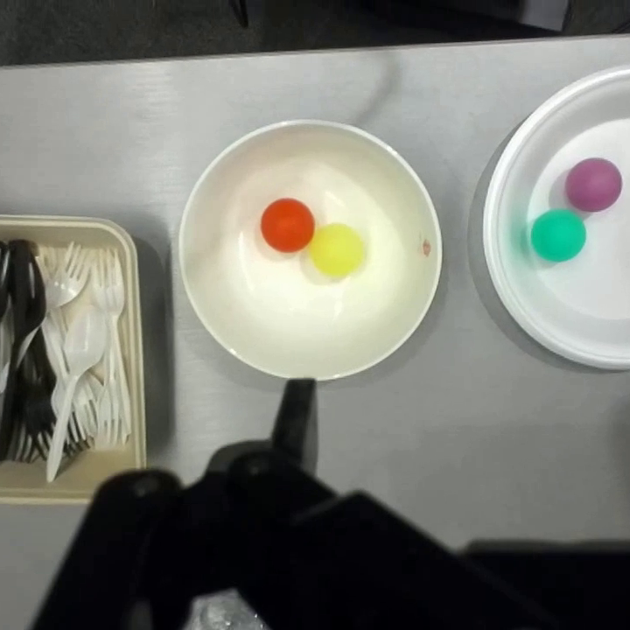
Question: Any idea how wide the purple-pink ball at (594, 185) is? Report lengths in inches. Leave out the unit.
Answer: 1.5

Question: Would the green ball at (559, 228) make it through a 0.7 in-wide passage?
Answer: Nope.

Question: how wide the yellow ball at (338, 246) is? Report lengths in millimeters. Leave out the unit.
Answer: 39

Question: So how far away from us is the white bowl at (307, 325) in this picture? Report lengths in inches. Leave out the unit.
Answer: 19.5

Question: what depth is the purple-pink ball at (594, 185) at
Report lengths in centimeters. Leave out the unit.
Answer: 46.5

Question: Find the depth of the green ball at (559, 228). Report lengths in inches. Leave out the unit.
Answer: 18.7

